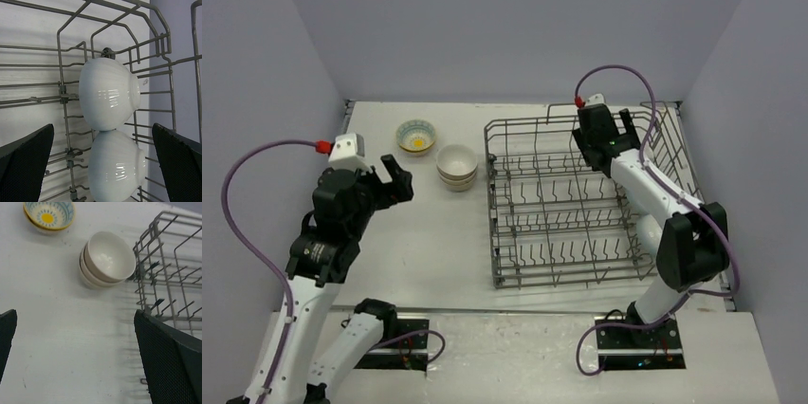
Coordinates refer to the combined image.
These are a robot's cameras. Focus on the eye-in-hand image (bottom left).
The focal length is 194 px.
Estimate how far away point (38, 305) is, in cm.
43.3
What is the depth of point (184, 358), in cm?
7.7
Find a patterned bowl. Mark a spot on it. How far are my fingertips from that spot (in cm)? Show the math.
Where the fingertips would meet: pixel (73, 323), depth ≈ 14.8 cm
Patterned bowl: pixel (48, 210), depth ≈ 49.1 cm
Forward = object depth - fingertip depth = 49.1 - 14.8 = 34.3 cm
Right of the fingertips ≈ -8.2 cm
Down from the fingertips ≈ -23.0 cm
Distance = √(forward² + right² + down²) = √(34.3² + (-8.2)² + (-23.0)²) = 42.1 cm
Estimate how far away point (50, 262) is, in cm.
47.4
